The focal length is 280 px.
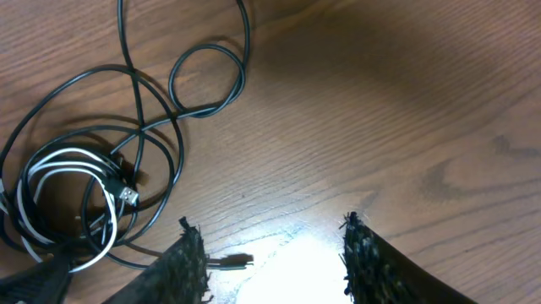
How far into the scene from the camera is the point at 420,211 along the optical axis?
26.7 centimetres

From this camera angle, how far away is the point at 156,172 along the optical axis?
0.899ft

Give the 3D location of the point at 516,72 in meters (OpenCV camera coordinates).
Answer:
(0.241, -0.076, 0.263)

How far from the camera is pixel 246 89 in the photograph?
27.1 cm

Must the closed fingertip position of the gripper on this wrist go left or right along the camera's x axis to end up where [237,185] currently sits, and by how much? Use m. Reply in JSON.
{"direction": "left", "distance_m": 0.030}

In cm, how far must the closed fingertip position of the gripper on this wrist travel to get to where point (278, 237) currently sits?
18.4

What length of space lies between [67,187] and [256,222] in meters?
0.196

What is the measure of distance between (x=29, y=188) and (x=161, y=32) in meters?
0.207

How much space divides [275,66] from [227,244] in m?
0.183

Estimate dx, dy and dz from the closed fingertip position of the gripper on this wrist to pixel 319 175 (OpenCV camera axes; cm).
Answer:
(5.0, -1.1, 17.5)

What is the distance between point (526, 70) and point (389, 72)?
131mm

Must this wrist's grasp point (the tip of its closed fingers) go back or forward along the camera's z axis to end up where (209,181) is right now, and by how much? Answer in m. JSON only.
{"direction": "forward", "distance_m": 0.178}

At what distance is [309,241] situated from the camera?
0.271 metres

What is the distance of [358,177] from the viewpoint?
10.58 inches

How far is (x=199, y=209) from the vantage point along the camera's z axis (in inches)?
10.76

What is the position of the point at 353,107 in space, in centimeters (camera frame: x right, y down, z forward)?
(8.4, -4.2, 26.8)

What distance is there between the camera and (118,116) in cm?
27.5

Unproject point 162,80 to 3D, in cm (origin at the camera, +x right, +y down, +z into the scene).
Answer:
(-10.5, -7.0, 27.3)

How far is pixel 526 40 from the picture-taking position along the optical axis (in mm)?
263

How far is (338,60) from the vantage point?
0.880 ft

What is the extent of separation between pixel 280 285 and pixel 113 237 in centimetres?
16.8
